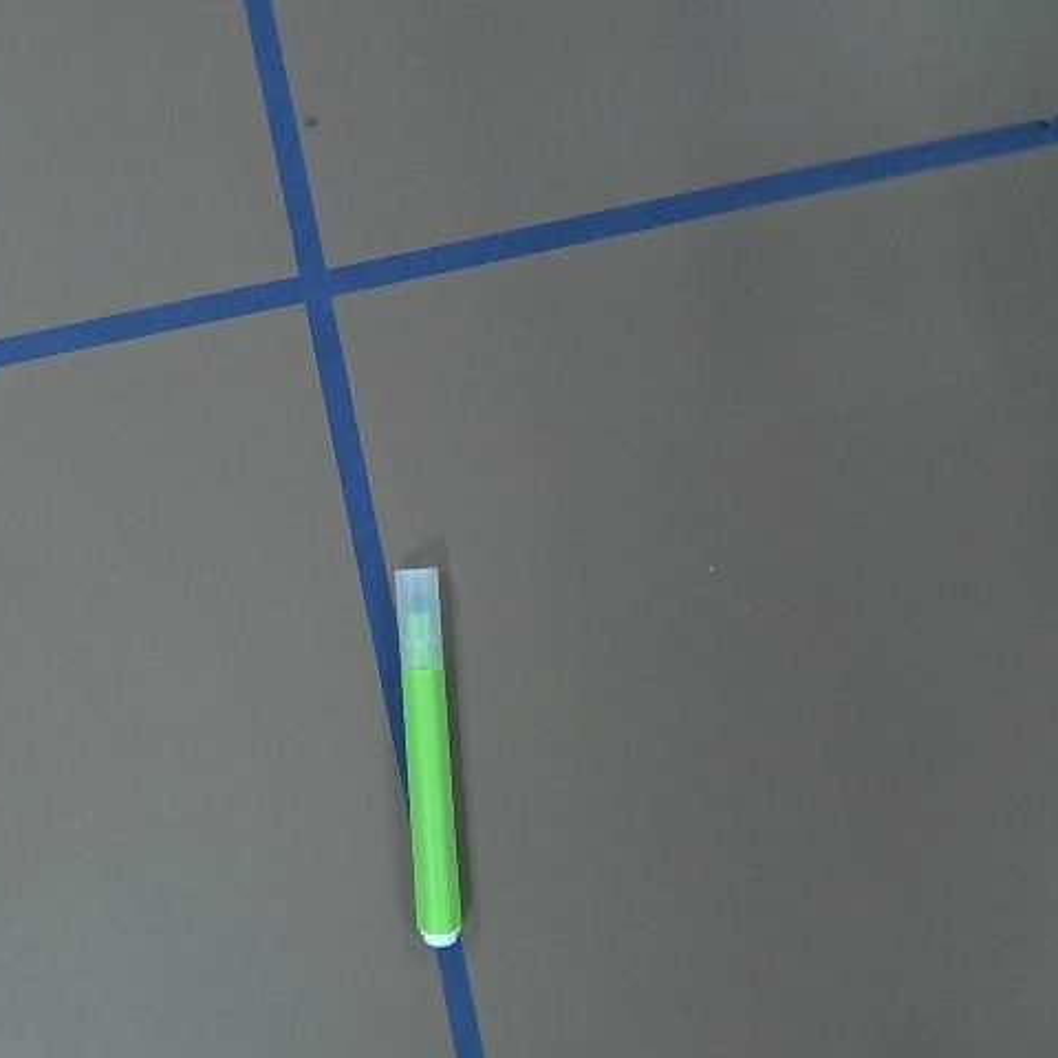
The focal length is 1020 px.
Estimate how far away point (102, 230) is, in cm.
38.3
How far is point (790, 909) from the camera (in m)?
0.374
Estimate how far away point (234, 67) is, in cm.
38.0
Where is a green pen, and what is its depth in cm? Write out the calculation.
Location: (430, 761)
Opposite edges: (416, 570), (441, 946)
Size in the image = sqrt((441 - 416)**2 + (946 - 570)**2) = 377 px
Physical size ~ 13.4 cm
Distance = focal length * physical size / size in the image = 1020 * 13.4 / 377 = 36.3 cm
